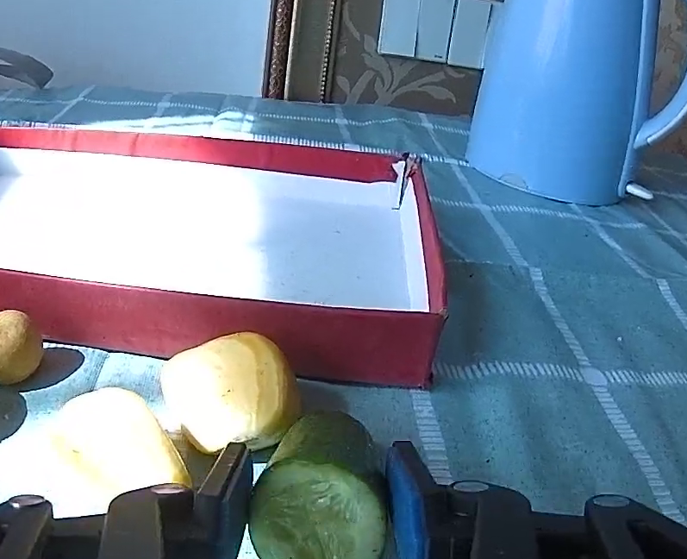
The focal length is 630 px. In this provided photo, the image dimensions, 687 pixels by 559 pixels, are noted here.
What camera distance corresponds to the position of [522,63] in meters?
0.50

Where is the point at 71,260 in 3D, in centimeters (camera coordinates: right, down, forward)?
(-13.6, -1.1, 30.4)

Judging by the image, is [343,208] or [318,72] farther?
[318,72]

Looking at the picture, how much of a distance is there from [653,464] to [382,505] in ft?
0.52

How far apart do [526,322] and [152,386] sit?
0.604 ft

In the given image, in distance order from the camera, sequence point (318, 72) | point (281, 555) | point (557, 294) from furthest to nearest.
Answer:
1. point (318, 72)
2. point (557, 294)
3. point (281, 555)

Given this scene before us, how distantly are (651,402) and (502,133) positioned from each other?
0.31 m

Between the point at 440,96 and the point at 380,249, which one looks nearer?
the point at 380,249

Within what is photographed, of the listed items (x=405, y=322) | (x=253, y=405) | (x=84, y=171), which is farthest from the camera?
(x=84, y=171)

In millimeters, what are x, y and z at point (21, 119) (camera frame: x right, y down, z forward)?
(-293, -149, 526)

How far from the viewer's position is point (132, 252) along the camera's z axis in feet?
1.05

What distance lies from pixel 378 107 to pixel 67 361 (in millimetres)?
528

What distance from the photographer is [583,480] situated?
217 mm

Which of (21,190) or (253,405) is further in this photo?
(21,190)

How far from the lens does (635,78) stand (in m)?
0.48

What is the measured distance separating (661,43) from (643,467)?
0.78 meters

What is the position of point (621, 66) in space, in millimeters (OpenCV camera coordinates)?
(226, -173, 470)

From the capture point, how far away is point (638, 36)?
0.46 metres

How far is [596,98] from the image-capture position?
0.48 metres

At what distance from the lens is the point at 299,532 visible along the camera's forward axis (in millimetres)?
121

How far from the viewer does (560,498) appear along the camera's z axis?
0.21m

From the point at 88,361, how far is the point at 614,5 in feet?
1.50

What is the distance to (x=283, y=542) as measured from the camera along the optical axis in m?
0.12
